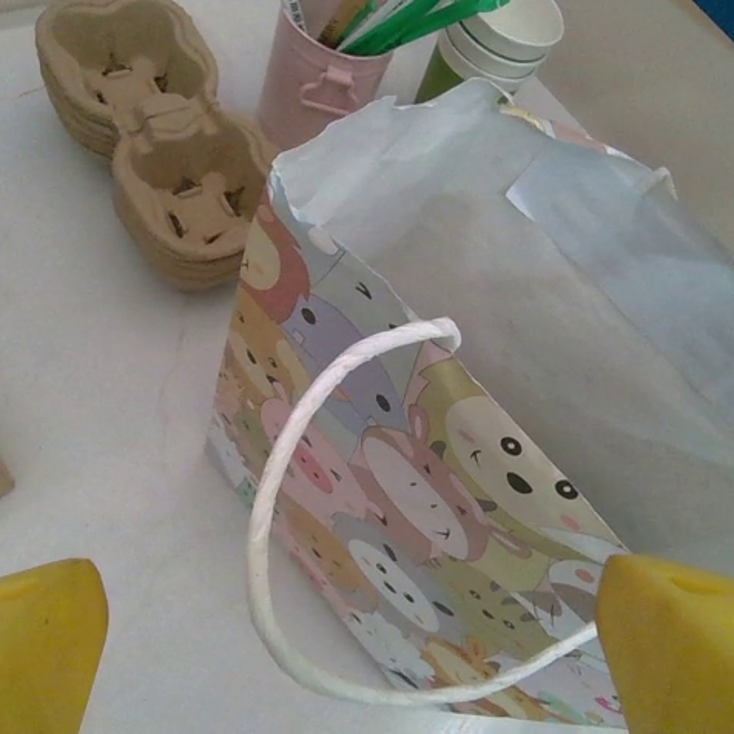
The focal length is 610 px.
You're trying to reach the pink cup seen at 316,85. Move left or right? left
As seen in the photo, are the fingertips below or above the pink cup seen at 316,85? below
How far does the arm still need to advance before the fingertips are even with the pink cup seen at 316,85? 41.8cm
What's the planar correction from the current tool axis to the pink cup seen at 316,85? left by 2.2cm; up by 6.4cm
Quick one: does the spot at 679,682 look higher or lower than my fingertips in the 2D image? lower
